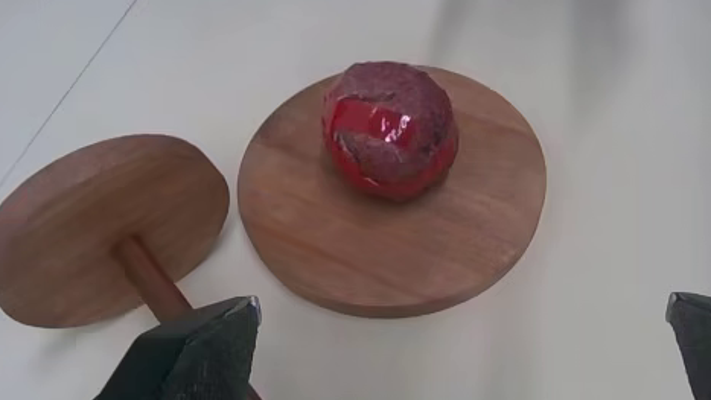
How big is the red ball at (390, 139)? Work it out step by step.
Actual size ~ 5.3 cm
Endpoints: (390, 63), (390, 198)
Size in the image = 198 - 63 = 135 px
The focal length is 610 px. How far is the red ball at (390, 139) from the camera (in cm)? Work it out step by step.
Distance from the camera = focal length * actual size / size in the image = 610 * 5.3 / 135 = 23.9 cm
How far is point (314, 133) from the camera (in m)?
0.288
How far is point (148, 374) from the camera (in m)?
0.069
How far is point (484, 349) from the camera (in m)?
0.243
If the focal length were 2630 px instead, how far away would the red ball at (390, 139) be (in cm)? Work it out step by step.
Distance from the camera = focal length * actual size / size in the image = 2630 * 5.3 / 135 = 103.3 cm
